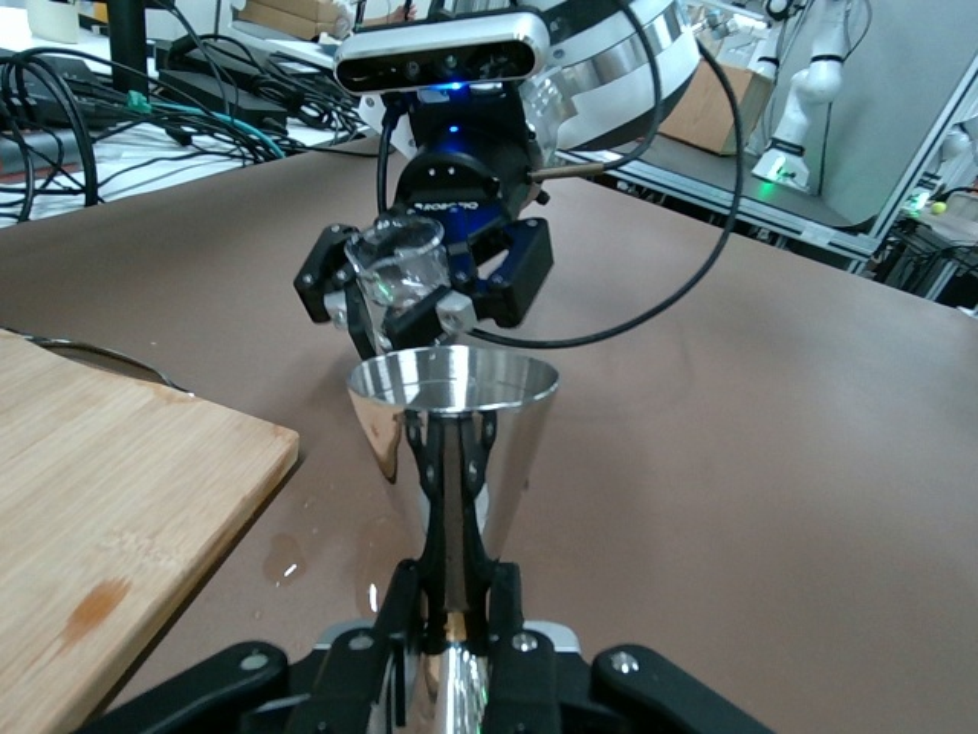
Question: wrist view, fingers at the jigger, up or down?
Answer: Up, toward the jigger.

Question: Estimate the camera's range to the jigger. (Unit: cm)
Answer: Close to 12.0 centimeters.

